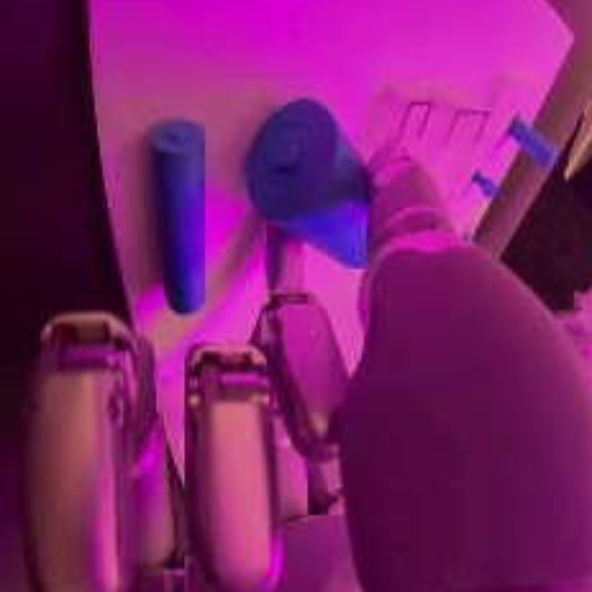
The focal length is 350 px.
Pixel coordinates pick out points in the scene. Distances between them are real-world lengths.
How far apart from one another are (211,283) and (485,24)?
0.173 metres

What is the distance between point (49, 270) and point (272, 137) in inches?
3.00

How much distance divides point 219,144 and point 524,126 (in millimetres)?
241

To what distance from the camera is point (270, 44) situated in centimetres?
9.3

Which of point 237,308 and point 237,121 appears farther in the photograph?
point 237,308

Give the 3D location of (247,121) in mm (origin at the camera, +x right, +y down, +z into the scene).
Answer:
(-16, -44, 105)

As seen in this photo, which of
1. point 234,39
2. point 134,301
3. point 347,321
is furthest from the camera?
point 347,321

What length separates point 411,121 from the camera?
13.6 cm

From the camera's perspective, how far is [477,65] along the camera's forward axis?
0.161 m

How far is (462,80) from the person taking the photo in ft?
0.531

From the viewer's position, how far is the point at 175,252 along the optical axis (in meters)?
0.098

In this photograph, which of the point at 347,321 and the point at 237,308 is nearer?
the point at 237,308

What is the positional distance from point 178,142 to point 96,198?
3.0cm

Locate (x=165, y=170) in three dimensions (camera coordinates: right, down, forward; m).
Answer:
(-0.033, -0.025, 0.082)

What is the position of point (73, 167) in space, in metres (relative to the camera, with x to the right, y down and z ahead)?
(-0.060, -0.027, 0.080)

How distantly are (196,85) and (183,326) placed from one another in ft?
0.262

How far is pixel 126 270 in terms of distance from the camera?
0.107 m

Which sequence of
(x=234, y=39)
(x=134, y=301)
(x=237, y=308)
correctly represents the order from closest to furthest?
(x=234, y=39), (x=134, y=301), (x=237, y=308)

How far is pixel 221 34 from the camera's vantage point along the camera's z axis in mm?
83

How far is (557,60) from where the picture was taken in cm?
23.2

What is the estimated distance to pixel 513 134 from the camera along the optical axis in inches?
8.93

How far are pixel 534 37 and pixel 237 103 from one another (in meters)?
0.226

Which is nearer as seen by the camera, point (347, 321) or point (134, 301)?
point (134, 301)
